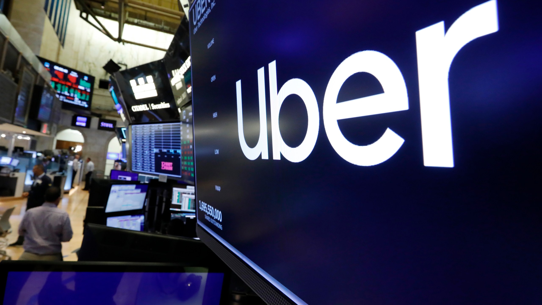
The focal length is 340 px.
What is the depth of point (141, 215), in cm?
415.0
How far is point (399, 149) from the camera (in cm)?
90.6
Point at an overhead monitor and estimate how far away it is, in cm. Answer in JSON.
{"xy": [179, 64], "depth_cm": 299.3}
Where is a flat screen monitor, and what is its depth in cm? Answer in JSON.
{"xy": [187, 144], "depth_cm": 280.6}
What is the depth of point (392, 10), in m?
0.92
